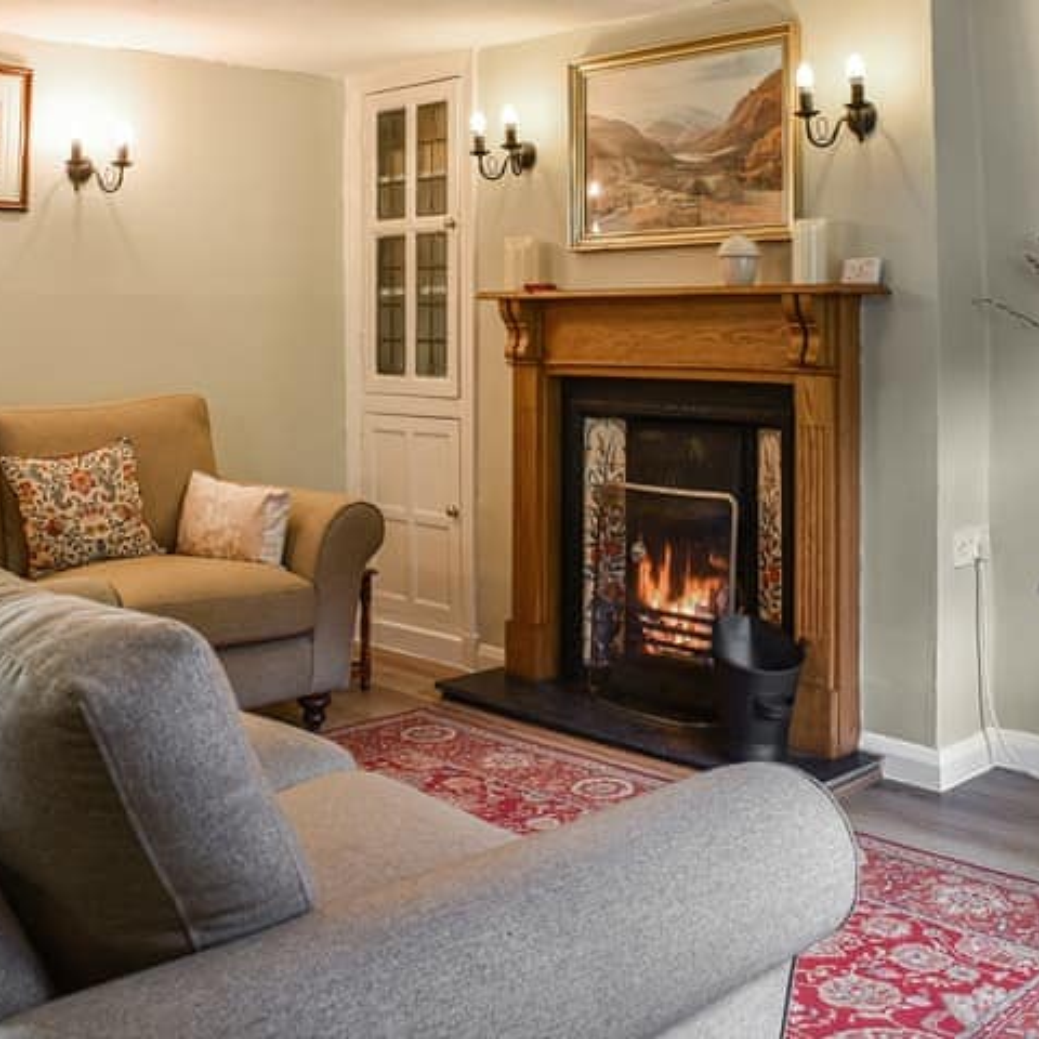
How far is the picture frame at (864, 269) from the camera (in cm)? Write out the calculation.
Edge pixels: (840, 271), (883, 271)
Real size ≈ 12.0 cm
Size in the image = 883 − 840 = 43 px
Focal length ≈ 1340 px
Depth = focal length × real size ÷ size in the image = 1340 × 12.0 ÷ 43 = 374.0 cm
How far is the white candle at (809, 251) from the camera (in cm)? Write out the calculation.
Edge pixels: (809, 218), (809, 285)
Real size ≈ 19.1 cm
Size in the image = 285 − 218 = 67 px
Depth = focal length × real size ÷ size in the image = 1340 × 19.1 ÷ 67 = 382.0 cm
